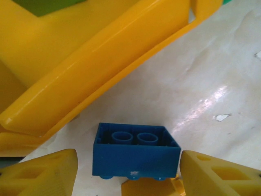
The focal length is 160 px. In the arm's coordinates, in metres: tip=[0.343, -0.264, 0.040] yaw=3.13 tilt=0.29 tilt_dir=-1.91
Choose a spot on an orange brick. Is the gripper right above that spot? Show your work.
Orange brick: pixel (148, 189)
Where the gripper would land: (129, 158)
Offset right in the image ~ 0.013 m
Offset up in the image ~ -0.026 m
Image right, in the arm's axes = (cos(yaw), sin(yaw)) = (cos(3.13), sin(3.13)) = (-1.000, 0.012)
Image up, in the arm's axes = (-sin(yaw), cos(yaw)) = (-0.012, -1.000)
Move = offset right * image right + offset up * image up = 0.013 * (-1.000, 0.012) + (-0.026) * (-0.012, -1.000) = (-0.013, 0.026) m
Goal = tip + move = (0.343, -0.264) + (-0.013, 0.026) = (0.330, -0.238) m
Length of the move = sqrt((-0.013)**2 + 0.026**2) = 0.029 m
Lined up (within 0.02 m)? 0.029 >= 0.02, so no
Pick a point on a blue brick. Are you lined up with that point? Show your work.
Blue brick: pixel (136, 153)
Where the gripper would land: (129, 158)
Offset right in the image ~ 0.003 m
Offset up in the image ~ 0.007 m
Image right, in the arm's axes = (cos(yaw), sin(yaw)) = (cos(3.13), sin(3.13)) = (-1.000, 0.012)
Image up, in the arm's axes = (-sin(yaw), cos(yaw)) = (-0.012, -1.000)
Move = offset right * image right + offset up * image up = 0.003 * (-1.000, 0.012) + 0.007 * (-0.012, -1.000) = (-0.003, -0.007) m
Goal = tip + move = (0.343, -0.264) + (-0.003, -0.007) = (0.340, -0.271) m
Length of the move = sqrt((-0.003)**2 + (-0.007)**2) = 0.008 m
Lined up (within 0.02 m)? 0.008 < 0.02, so yes
